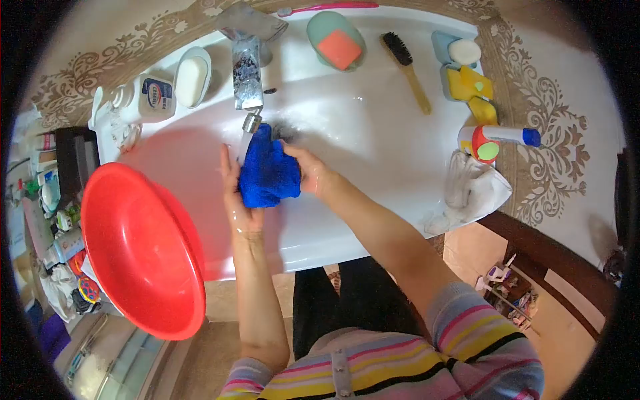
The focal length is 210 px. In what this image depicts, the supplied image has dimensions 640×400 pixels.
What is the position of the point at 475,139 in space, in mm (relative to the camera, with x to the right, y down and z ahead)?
(309, -118, 304)

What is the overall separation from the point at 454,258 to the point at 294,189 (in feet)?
5.761

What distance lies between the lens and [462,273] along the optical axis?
63.22 inches

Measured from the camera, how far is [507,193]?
1.077 ft

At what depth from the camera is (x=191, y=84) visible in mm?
241

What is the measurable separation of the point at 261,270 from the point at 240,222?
0.282ft

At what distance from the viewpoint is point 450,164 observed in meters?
0.379

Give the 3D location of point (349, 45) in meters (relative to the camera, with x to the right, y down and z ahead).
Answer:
(0.050, -0.253, 0.264)

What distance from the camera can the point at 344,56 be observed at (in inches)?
10.82

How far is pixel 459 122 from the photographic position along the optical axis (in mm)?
350

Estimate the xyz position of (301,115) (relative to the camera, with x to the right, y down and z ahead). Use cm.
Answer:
(-4.3, -21.1, 48.3)

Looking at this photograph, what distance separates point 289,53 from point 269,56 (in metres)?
0.044

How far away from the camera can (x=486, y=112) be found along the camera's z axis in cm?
28.4

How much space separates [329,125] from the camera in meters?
0.490

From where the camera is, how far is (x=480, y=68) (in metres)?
0.298
